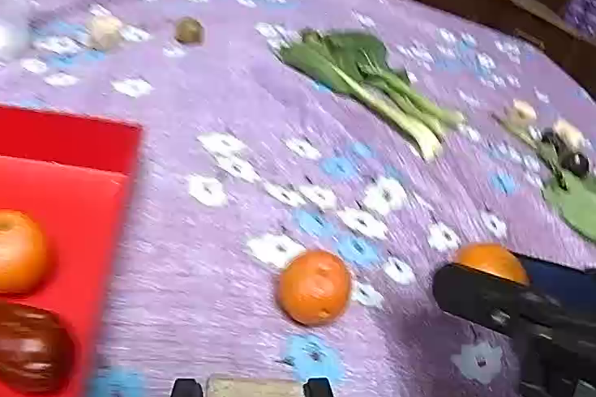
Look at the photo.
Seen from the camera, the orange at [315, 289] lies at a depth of 8.2 in.
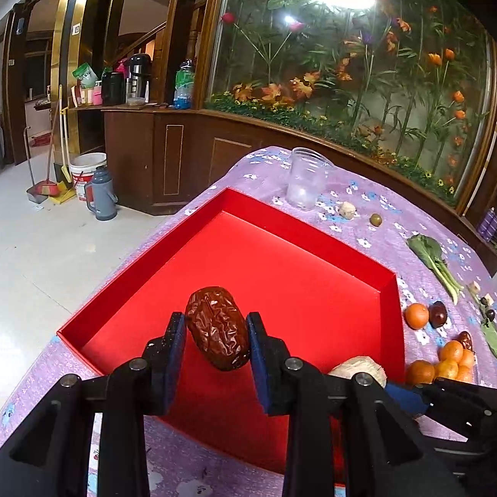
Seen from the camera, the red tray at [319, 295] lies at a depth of 8.6 in.
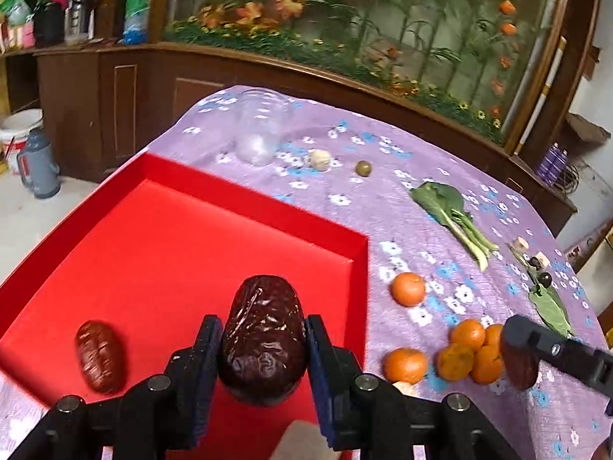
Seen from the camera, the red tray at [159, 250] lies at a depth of 9.5 in.
